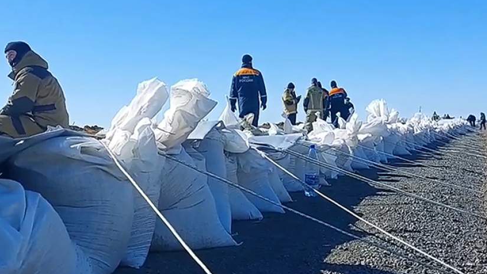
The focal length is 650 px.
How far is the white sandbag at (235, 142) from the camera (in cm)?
517.6
